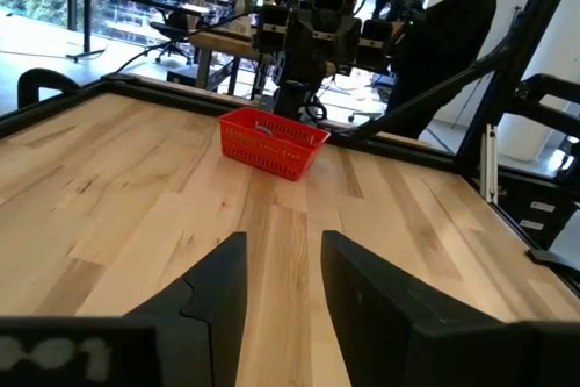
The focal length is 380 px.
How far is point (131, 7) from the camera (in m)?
3.962
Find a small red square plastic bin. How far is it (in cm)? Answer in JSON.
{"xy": [268, 142], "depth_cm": 53.5}
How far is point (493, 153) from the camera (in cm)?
66.8
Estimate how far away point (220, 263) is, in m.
0.083
